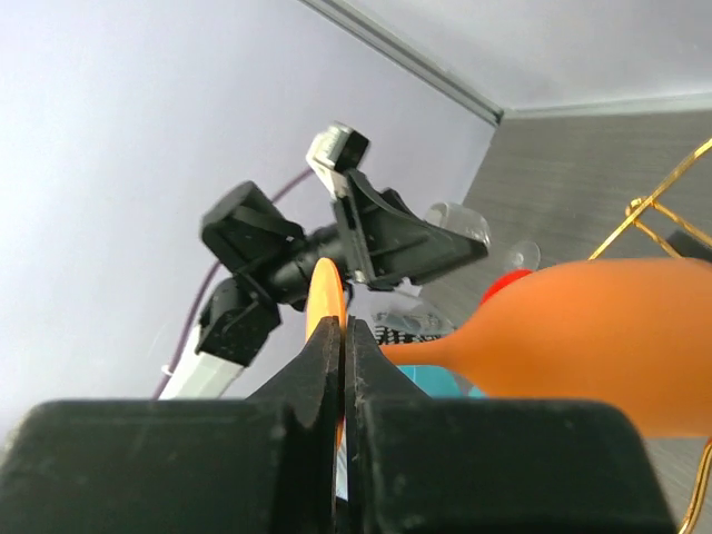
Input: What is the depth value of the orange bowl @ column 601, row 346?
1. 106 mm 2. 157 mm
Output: 2
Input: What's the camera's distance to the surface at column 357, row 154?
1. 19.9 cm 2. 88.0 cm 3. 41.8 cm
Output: 3
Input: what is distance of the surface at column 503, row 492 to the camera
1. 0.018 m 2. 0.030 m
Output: 2
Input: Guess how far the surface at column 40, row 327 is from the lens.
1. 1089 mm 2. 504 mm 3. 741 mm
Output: 3
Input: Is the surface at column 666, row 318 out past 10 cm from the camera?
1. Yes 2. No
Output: 1
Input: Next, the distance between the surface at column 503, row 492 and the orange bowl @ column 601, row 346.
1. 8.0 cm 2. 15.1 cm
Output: 2
